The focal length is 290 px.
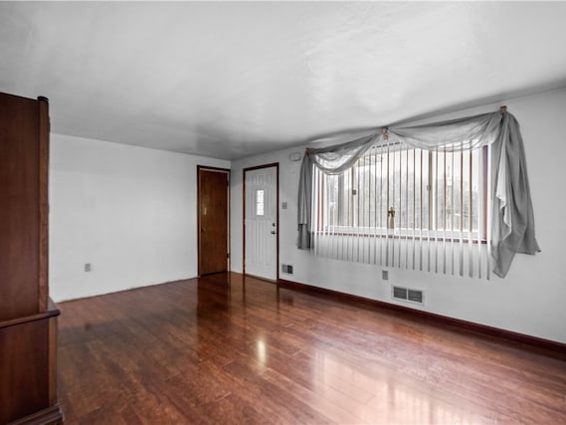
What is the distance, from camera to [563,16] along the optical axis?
5.16ft

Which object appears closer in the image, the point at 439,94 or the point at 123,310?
the point at 439,94

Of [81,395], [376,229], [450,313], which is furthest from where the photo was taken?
[376,229]

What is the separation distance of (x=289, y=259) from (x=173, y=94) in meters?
3.16

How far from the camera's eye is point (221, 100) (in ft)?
9.47

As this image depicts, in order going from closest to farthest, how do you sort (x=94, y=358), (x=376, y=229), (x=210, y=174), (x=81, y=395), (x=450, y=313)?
(x=81, y=395)
(x=94, y=358)
(x=450, y=313)
(x=376, y=229)
(x=210, y=174)

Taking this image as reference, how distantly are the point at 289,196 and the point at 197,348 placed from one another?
9.60ft

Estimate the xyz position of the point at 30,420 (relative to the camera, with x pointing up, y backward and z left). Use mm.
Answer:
(-1214, -1743, 1472)

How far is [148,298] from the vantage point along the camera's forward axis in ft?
14.1

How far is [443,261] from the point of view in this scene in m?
3.14

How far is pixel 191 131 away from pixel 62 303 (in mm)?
2996

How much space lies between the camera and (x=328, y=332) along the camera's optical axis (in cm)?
299

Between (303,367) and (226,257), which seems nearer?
(303,367)

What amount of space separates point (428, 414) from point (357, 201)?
8.52ft

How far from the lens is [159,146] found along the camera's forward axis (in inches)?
194

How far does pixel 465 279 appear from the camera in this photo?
3.04 meters

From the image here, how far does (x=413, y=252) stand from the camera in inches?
132

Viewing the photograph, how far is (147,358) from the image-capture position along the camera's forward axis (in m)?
2.52

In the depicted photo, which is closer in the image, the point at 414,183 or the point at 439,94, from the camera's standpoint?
the point at 439,94

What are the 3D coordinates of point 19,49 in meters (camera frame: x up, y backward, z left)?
(1.11, -2.03, 1.79)

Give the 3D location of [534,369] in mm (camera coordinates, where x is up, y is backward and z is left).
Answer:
(-1259, -2209, -2018)

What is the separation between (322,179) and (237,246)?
253cm

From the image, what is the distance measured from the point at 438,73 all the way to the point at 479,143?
105 cm
